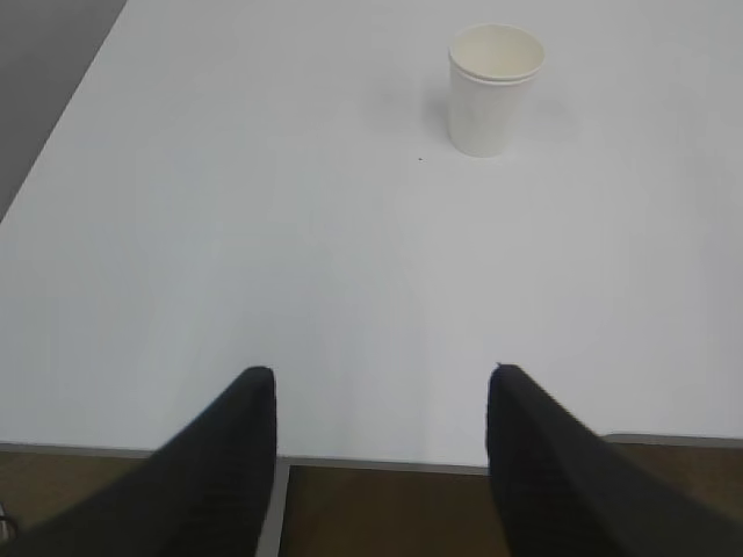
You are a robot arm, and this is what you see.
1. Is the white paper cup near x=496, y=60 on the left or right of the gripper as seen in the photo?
right
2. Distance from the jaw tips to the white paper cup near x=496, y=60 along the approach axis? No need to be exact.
41 cm
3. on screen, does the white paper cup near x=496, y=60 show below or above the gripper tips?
above
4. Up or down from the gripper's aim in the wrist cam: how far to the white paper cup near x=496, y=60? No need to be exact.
up by 6 cm
